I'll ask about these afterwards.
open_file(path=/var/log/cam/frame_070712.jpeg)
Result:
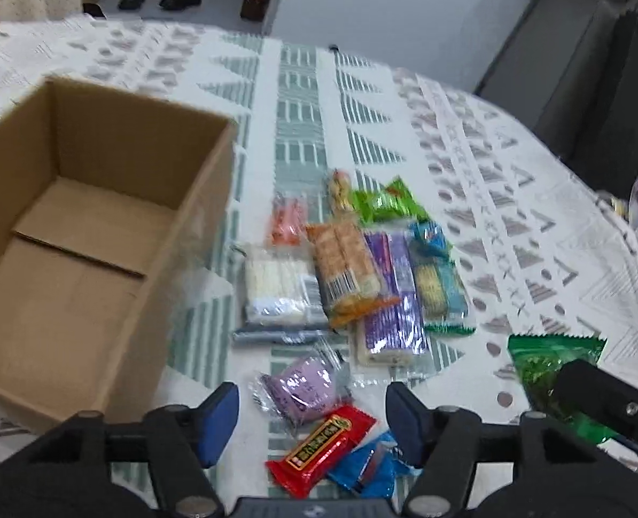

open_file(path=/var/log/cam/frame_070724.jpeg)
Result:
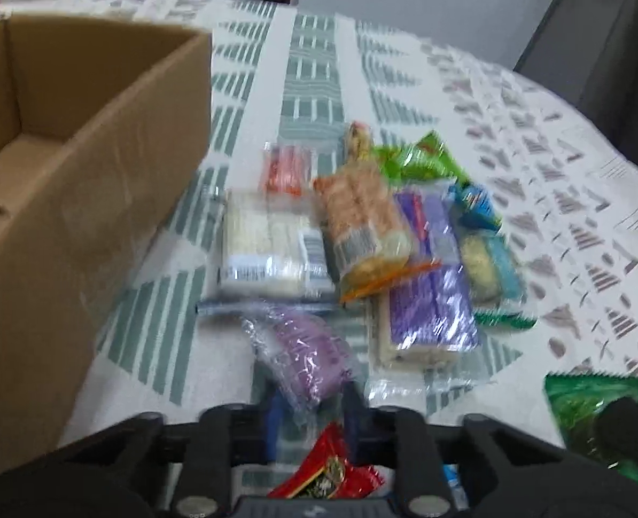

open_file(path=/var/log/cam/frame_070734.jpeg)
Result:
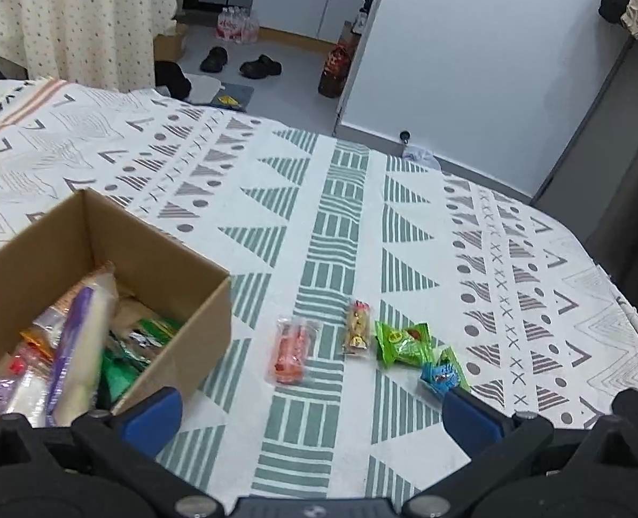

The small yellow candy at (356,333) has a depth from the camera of 34 centimetres.
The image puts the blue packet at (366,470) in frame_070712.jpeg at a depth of 21 centimetres.
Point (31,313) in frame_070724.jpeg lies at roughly 9 centimetres from the camera.
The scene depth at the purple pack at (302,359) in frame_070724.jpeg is 14 centimetres.
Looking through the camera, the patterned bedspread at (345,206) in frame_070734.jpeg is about 49 centimetres away.
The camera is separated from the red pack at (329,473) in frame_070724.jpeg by 13 centimetres.
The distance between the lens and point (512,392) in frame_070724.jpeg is 19 centimetres.
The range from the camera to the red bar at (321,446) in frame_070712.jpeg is 21 centimetres.
